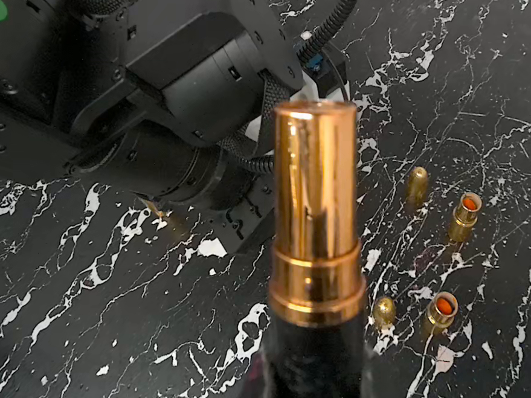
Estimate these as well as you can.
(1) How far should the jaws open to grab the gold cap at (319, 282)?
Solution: 14 mm.
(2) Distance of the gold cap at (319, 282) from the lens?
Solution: 72 mm.
